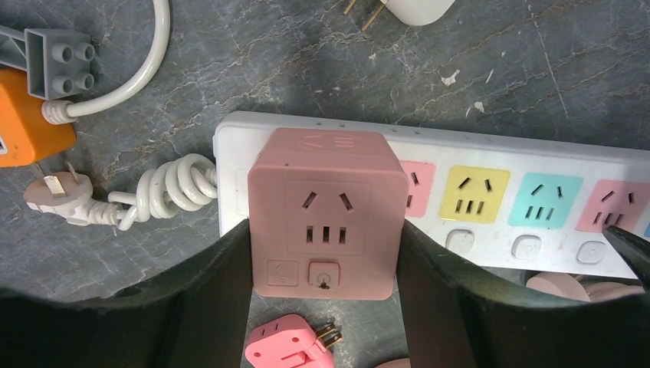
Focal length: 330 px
**Question:** Suppose the white power strip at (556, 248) leans over sideways onto the orange socket. Which side of the white power strip should be propped, left or right, camera's view?
**Answer:** Left

**Question:** Which vertical line of a 3x3 composition grid lies farther from the white power strip: right or left?
**Answer:** Left

**Question:** Would the pink adapter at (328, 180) need a longer hook than the white power strip to pull it in to the camera?
**Answer:** No

**Question:** A graduated filter darkens the photo progressively toward its top edge. Which of the pink adapter or the white power strip gets darkened more?
**Answer:** The pink adapter

**Question:** Would moving the pink adapter a bit to the left, as the camera sees it, bring it sideways closer to the orange socket?
**Answer:** Yes

